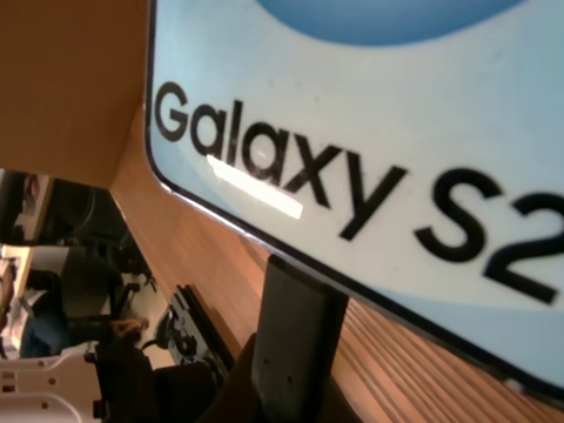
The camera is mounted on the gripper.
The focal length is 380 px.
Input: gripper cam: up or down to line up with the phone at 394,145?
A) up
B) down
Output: A)
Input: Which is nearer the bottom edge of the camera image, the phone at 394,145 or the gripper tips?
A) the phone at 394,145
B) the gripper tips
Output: B)
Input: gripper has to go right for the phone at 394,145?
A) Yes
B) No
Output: A)
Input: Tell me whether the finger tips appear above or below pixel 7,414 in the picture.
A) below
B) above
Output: B)
